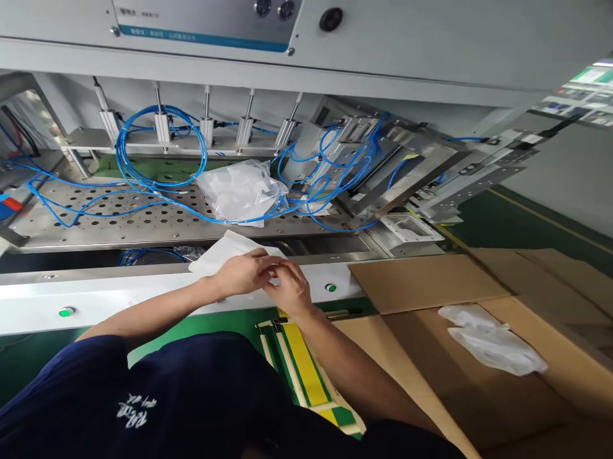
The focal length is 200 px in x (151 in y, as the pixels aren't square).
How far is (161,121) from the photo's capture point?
503 mm

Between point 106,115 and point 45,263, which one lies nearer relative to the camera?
point 106,115

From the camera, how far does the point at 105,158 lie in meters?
0.55

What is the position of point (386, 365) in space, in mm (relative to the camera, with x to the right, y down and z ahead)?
(175, 433, 605)

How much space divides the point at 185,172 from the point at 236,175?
0.855 ft

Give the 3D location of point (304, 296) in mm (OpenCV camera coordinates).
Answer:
(-5, 159, 392)

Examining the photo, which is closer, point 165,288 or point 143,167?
point 165,288

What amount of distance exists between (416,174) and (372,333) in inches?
21.54

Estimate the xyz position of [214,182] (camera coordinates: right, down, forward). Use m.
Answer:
(-0.300, -0.219, 0.640)

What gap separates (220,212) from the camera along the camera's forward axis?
1.948 feet

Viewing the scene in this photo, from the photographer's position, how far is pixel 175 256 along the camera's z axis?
0.79 meters

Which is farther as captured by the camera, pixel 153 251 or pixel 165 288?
pixel 153 251

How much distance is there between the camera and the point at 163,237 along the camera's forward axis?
0.47 metres

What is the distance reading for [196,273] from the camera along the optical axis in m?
0.41

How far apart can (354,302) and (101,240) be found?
1.51 meters

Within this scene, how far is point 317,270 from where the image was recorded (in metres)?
0.69

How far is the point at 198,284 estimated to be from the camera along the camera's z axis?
12.03 inches

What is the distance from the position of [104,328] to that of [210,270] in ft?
0.75

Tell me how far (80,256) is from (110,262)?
13.4 centimetres

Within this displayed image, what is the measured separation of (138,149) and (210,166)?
15.05 inches

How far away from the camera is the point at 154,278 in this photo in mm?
399
